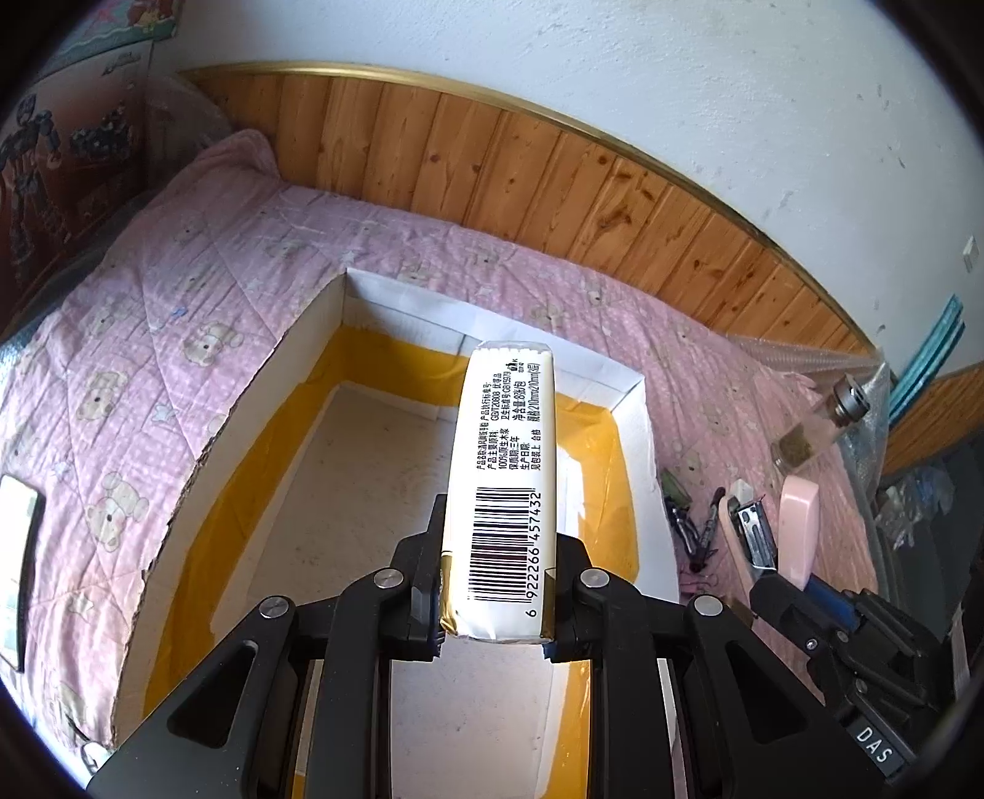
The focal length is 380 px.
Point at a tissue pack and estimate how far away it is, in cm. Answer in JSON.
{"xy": [505, 480], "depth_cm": 8.1}
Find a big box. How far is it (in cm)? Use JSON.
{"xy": [345, 492], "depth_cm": 25.5}
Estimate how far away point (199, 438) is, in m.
0.236
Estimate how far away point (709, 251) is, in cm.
53.0
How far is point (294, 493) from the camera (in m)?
0.241
